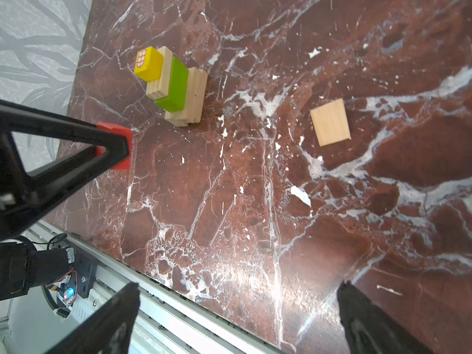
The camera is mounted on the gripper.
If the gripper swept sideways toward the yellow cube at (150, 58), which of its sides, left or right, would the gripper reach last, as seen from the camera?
Left
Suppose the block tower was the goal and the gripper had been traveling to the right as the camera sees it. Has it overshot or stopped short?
Overshot
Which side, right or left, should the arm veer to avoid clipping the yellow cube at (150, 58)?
Right
